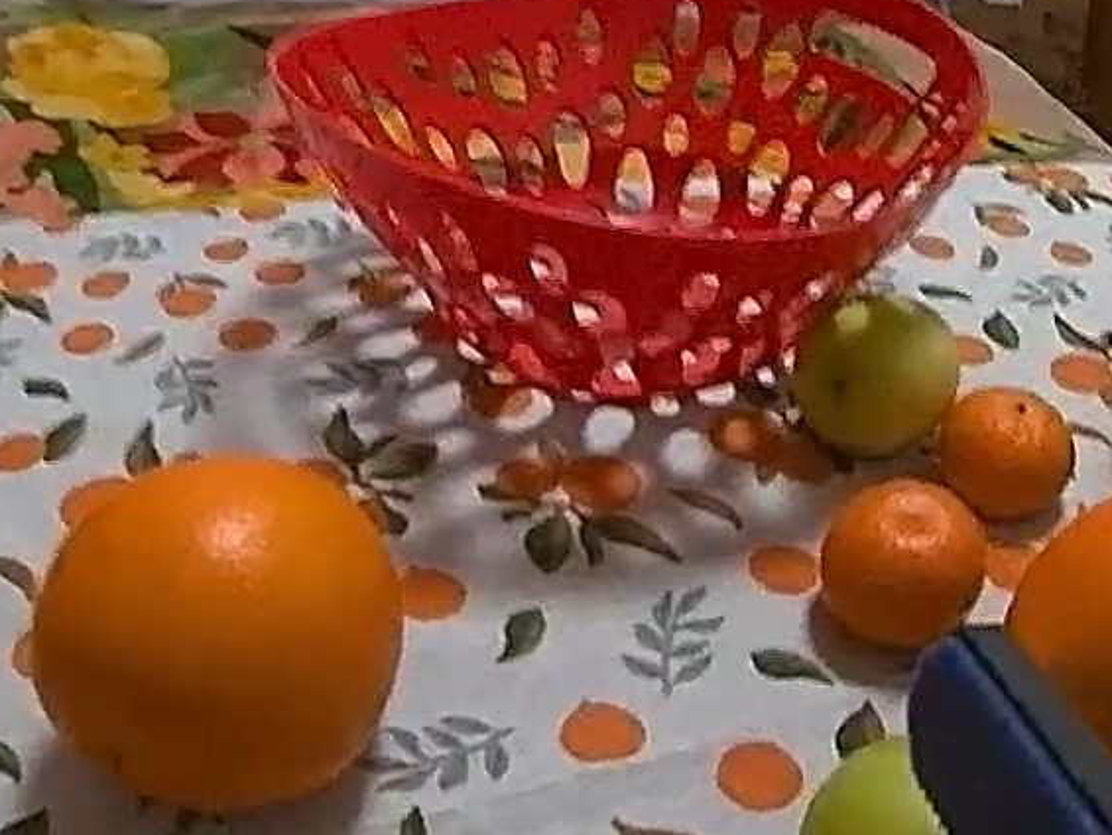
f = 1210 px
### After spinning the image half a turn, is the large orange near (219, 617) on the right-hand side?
yes

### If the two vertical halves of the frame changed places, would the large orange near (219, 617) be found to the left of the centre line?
no

